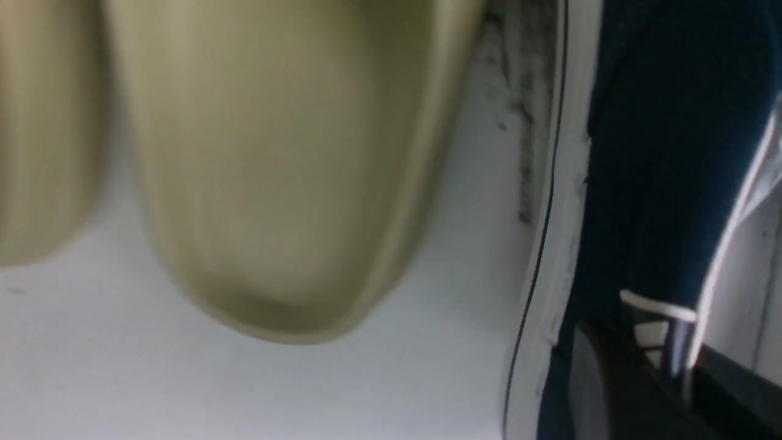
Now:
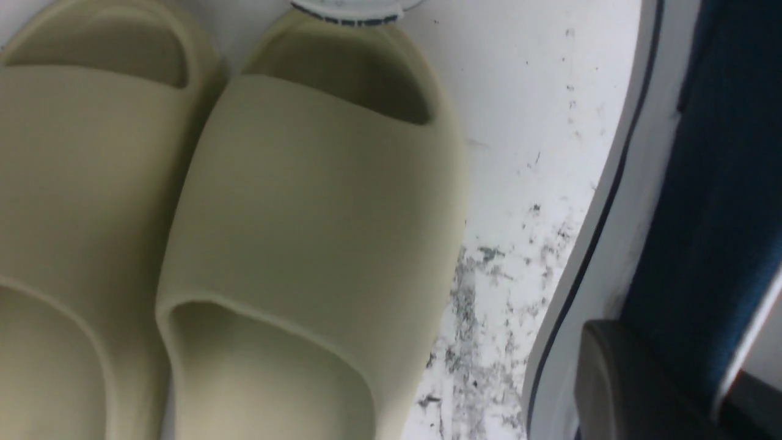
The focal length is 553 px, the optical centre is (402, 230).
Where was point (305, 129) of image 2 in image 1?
out of view
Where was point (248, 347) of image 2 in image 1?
out of view
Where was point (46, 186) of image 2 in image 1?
out of view
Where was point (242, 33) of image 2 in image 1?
out of view
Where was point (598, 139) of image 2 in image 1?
out of view
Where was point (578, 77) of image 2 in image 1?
out of view
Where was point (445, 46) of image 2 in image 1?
out of view
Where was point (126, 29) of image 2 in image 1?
out of view
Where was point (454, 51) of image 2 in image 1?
out of view
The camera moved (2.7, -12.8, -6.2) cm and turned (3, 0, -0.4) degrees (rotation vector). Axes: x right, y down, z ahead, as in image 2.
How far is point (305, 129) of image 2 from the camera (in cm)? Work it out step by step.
Match in image 1: out of view, so can't triangulate
Depth ≈ 20.1 cm
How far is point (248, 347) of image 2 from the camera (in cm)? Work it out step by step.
Match in image 1: out of view, so can't triangulate
Depth ≈ 24.1 cm
